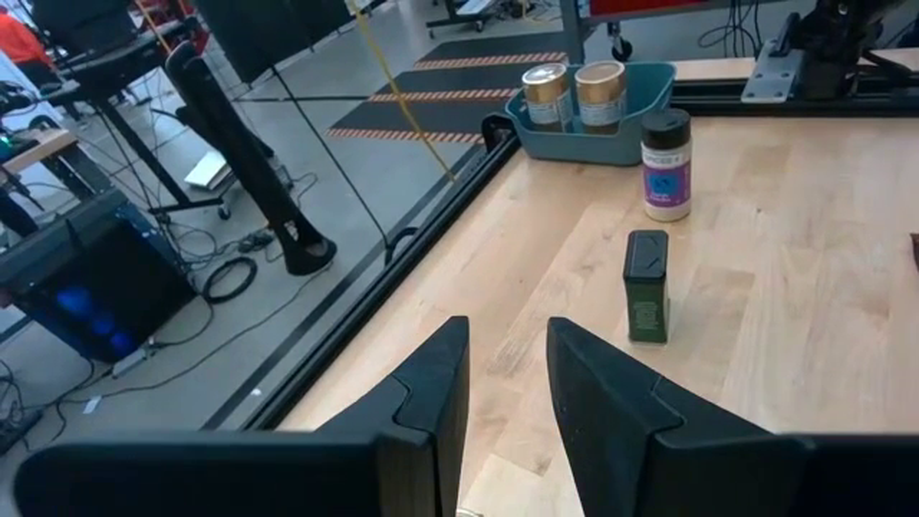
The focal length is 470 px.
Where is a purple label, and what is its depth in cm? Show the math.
Location: (665, 180)
Opposite edges: (646, 187), (690, 184)
Apparent size = √((690 - 646)² + (187 - 184)²) = 44 px
True size ≈ 4.3 cm
Distance = focal length · true size / apparent size = 470 · 4.3 / 44 = 45.9 cm
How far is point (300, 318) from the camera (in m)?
1.900
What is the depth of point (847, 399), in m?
0.319
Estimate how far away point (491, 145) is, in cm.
74.7
